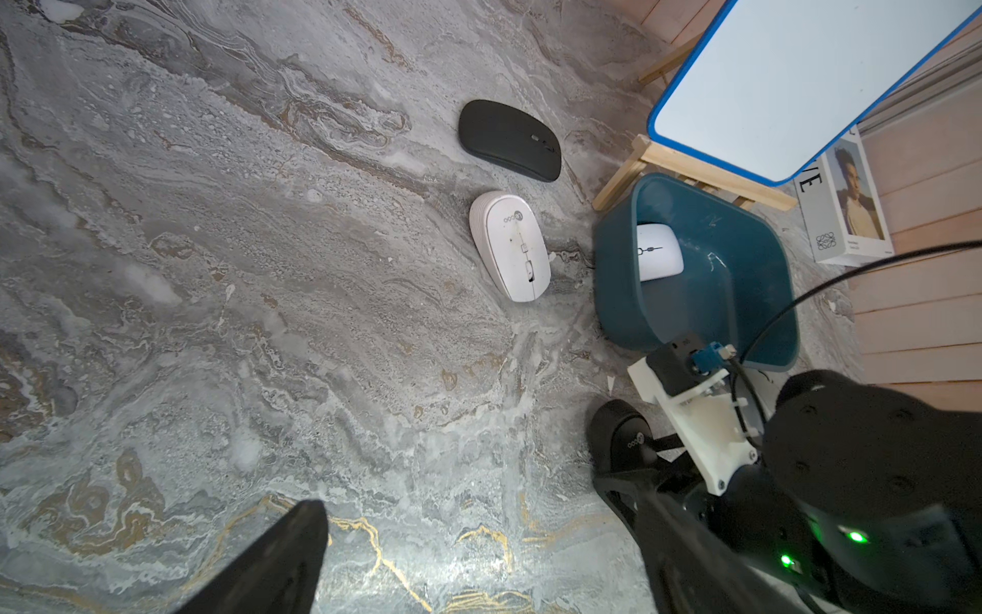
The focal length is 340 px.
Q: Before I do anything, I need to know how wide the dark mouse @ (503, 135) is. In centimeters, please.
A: roughly 5.7 cm
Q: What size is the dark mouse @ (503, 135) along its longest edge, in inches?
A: roughly 4.1 in
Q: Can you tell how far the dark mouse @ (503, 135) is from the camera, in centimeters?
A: roughly 31.9 cm
